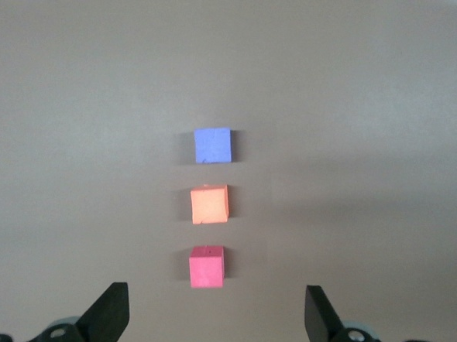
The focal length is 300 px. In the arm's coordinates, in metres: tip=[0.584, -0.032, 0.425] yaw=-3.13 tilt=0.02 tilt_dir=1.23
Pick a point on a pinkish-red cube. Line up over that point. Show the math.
Pinkish-red cube: at (207, 267)
Where the gripper would land: (232, 197)
Gap right in the image ≈ -0.048 m
Gap up in the image ≈ -0.120 m
Image right, in the arm's axes = (cos(yaw), sin(yaw)) = (cos(-3.13), sin(-3.13)) = (-1.000, -0.012)
Image up, in the arm's axes = (-sin(yaw), cos(yaw)) = (0.012, -1.000)
Move = gap right × image right + gap up × image up = -0.048 × (-1.000, -0.012) + (-0.120) × (0.012, -1.000) = (0.047, 0.121) m
Target = tip + move = (0.584, -0.032) + (0.047, 0.121) = (0.631, 0.089) m
Length of the move = √(0.047² + 0.121²) = 0.130 m
Lined up already (within 0.02 m)? 0.130 ≥ 0.02, so no
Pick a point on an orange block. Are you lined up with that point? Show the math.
Orange block: at (209, 204)
Where the gripper would land: (232, 197)
Gap right in the image ≈ -0.040 m
Gap up in the image ≈ -0.004 m
Image right, in the arm's axes = (cos(yaw), sin(yaw)) = (cos(-3.13), sin(-3.13)) = (-1.000, -0.012)
Image up, in the arm's axes = (-sin(yaw), cos(yaw)) = (0.012, -1.000)
Move = gap right × image right + gap up × image up = -0.040 × (-1.000, -0.012) + (-0.004) × (0.012, -1.000) = (0.040, 0.004) m
Target = tip + move = (0.584, -0.032) + (0.040, 0.004) = (0.624, -0.028) m
Length of the move = √(0.040² + 0.004²) = 0.040 m
Lined up (within 0.02 m)? 0.040 ≥ 0.02, so no
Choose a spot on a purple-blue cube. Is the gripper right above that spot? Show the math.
Purple-blue cube: at (212, 146)
Where the gripper would land: (232, 197)
Gap right in the image ≈ -0.031 m
Gap up in the image ≈ 0.097 m
Image right, in the arm's axes = (cos(yaw), sin(yaw)) = (cos(-3.13), sin(-3.13)) = (-1.000, -0.012)
Image up, in the arm's axes = (-sin(yaw), cos(yaw)) = (0.012, -1.000)
Move = gap right × image right + gap up × image up = -0.031 × (-1.000, -0.012) + 0.097 × (0.012, -1.000) = (0.032, -0.097) m
Target = tip + move = (0.584, -0.032) + (0.032, -0.097) = (0.616, -0.129) m
Length of the move = √(0.032² + (-0.097)²) = 0.102 m
Lined up (within 0.02 m)? 0.102 ≥ 0.02, so no
